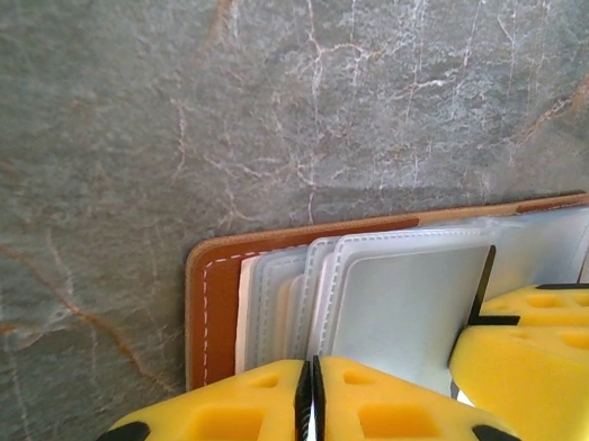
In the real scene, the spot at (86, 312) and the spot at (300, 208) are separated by 4.3 cm, point to point.
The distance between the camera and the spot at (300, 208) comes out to 9.0 cm.
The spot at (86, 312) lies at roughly 7.3 cm from the camera.
